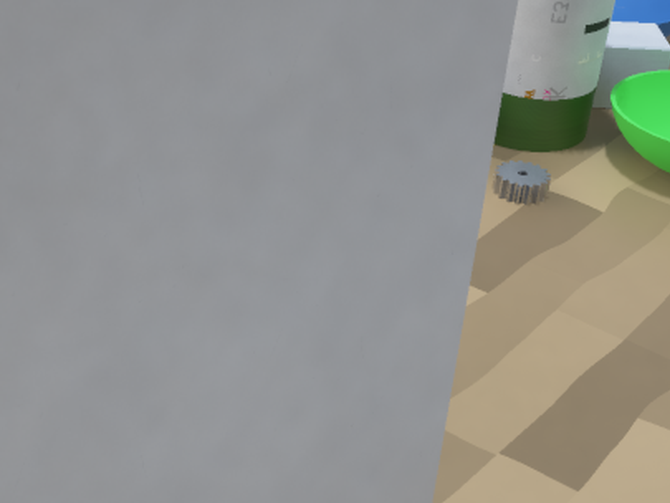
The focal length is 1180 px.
Operator: Can you tell how much farther the camera is from point (584, 25) than from point (86, 43) (mm)? A rough figure will do.
Robot: 562
Operator: Can you tell how much farther the camera is from the gear located at (521, 182) than from point (421, 43) (mm)? A rough figure will do.
Robot: 454
Operator: Can you tell how much farther the camera is from point (636, 316) than from point (146, 143) (mm)? A rough figure will do.
Robot: 418
Operator: Can you tell how much farther the camera is from point (416, 502) than from point (42, 467) (mm)? A rough figure will do.
Robot: 158
Operator: Tell me the distance between point (416, 502) and the gear located at (521, 182). Measure in mm. A rough figure will do.
Robot: 373
Operator: Any idea how far point (86, 43) is from point (42, 467) (mm)? A rough figure will do.
Robot: 108
